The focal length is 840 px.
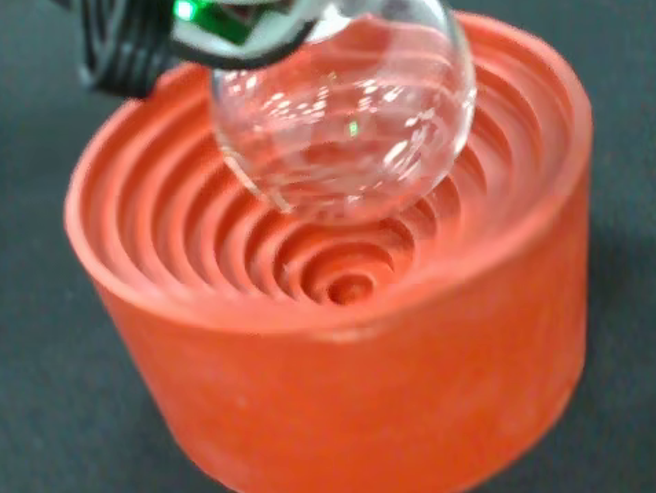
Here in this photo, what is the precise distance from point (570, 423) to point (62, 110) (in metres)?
0.205

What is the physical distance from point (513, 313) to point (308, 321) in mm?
33

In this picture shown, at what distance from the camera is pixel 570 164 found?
135 mm

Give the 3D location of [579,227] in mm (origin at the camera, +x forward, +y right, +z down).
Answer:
(141, 41, -3)

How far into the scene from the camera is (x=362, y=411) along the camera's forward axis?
5.13 inches

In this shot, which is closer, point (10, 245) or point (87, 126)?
point (10, 245)

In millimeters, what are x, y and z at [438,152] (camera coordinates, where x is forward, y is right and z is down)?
(153, 20, -17)

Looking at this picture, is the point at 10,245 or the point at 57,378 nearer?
the point at 57,378

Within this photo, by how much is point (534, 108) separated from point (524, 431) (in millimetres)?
58

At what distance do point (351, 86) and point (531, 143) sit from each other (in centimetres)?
3.4

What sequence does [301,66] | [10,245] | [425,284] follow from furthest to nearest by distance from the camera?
[10,245], [301,66], [425,284]

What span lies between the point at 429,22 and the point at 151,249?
0.211 feet

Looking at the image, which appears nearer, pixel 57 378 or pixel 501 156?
pixel 501 156

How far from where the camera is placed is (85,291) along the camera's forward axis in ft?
0.698

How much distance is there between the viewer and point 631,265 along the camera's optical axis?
0.184m

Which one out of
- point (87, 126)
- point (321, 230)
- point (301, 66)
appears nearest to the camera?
point (301, 66)

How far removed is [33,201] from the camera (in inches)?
9.79

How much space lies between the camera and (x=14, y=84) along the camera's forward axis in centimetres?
31.2

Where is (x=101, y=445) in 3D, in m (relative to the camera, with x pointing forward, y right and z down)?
(0.174, -0.048, 0.042)

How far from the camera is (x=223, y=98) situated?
153 millimetres

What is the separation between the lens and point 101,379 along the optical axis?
0.618 feet

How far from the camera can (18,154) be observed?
0.271 meters
